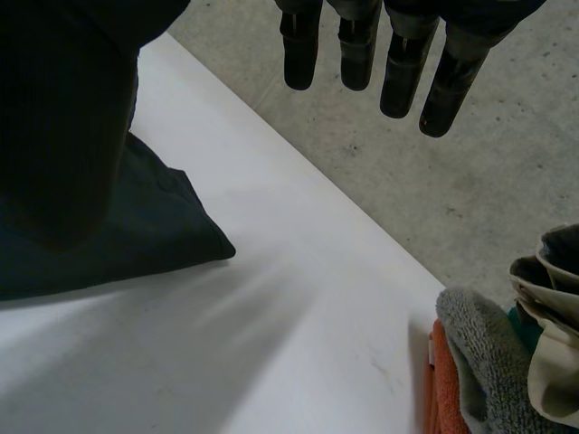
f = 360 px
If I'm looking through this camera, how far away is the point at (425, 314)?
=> Looks like 0.469 metres.
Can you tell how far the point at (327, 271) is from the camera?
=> The point at (327, 271) sits about 0.378 metres away.
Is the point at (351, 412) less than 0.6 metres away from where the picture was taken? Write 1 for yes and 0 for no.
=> 1
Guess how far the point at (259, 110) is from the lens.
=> It's roughly 0.723 metres from the lens.
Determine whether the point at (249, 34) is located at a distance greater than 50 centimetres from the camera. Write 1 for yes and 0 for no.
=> 1
